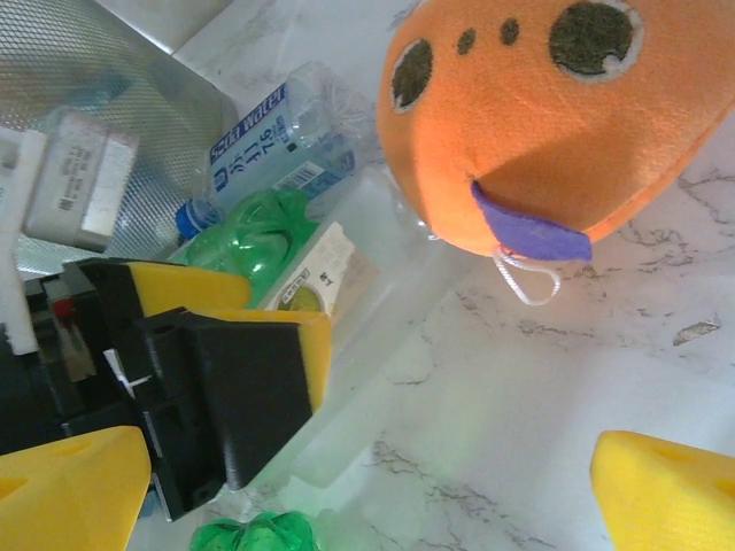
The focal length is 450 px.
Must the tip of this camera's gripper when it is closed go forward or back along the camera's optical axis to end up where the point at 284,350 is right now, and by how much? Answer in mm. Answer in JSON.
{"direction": "forward", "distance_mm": 59}

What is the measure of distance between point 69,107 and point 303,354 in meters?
0.249

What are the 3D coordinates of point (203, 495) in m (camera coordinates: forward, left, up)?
(0.145, 0.053, -0.070)

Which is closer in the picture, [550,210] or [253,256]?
[550,210]

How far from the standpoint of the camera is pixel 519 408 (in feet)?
0.620

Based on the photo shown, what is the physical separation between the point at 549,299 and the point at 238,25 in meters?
0.432

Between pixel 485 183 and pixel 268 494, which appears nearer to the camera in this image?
pixel 485 183

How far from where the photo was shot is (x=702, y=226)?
164mm

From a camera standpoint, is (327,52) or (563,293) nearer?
(563,293)

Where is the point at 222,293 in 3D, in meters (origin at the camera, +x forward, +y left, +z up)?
(0.245, 0.079, -0.008)

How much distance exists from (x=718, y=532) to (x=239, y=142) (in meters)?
0.280

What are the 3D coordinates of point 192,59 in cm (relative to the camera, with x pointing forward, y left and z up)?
(51.3, 20.0, 25.2)

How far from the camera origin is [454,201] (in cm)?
14.4

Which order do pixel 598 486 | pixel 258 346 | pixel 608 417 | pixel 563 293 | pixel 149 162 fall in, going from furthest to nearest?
pixel 149 162
pixel 563 293
pixel 608 417
pixel 258 346
pixel 598 486

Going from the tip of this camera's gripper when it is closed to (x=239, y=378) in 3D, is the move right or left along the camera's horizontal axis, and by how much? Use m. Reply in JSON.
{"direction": "left", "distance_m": 0.041}

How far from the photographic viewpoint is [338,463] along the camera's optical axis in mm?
241

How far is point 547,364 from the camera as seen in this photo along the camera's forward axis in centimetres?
18.6

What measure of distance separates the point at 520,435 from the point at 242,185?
202mm

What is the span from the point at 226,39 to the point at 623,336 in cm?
46.9

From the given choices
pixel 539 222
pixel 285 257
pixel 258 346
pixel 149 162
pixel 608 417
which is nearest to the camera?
pixel 539 222

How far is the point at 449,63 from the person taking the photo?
0.136 m

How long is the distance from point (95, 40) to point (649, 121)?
34.1cm

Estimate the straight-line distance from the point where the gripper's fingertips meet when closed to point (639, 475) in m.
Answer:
0.049

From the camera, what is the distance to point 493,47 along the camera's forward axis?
12.9cm

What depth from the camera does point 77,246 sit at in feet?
0.463

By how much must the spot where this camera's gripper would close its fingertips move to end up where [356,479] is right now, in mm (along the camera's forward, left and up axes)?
(139, 6, -67)

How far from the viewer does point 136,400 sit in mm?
135
